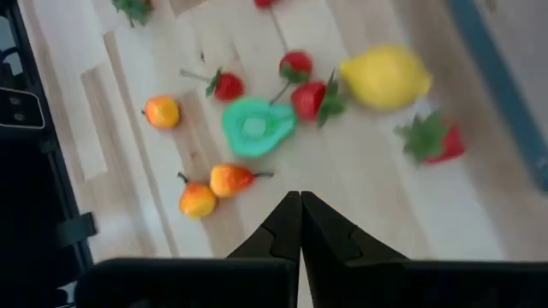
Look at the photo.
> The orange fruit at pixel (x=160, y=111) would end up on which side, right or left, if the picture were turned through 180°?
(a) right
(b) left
(a)
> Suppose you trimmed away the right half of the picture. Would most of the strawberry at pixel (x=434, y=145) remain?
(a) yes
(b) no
(b)
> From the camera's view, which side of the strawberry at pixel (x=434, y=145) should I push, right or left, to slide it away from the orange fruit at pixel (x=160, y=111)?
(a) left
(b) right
(a)
